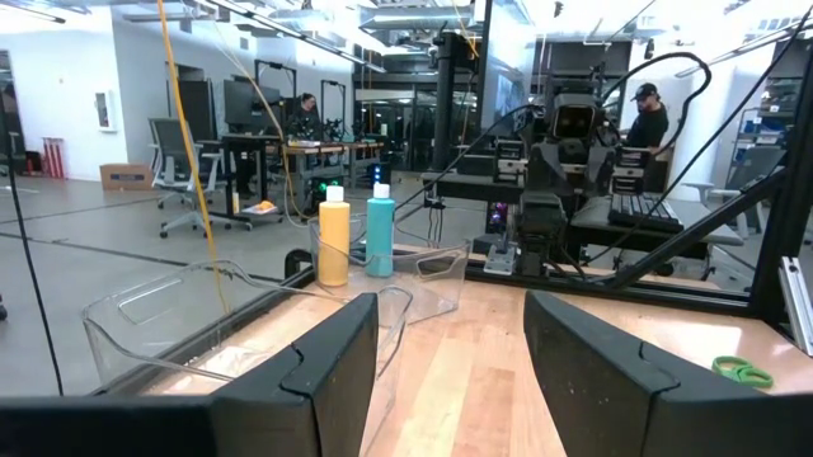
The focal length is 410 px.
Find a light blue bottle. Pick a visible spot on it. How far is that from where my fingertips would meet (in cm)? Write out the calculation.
Where the fingertips would meet: pixel (448, 304), depth: about 11.0 cm
Light blue bottle: pixel (379, 203), depth: about 70.7 cm
Ahead = object depth - fingertip depth = 70.7 - 11.0 = 59.7 cm
Right of the fingertips: about -6.3 cm
Down from the fingertips: about -6.9 cm
Distance = sqrt(ahead^2 + right^2 + down^2) = sqrt(59.7^2 + (-6.3)^2 + (-6.9)^2) = 60.4 cm
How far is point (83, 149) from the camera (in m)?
5.622
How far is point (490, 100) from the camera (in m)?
1.063
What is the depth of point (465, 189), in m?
1.144
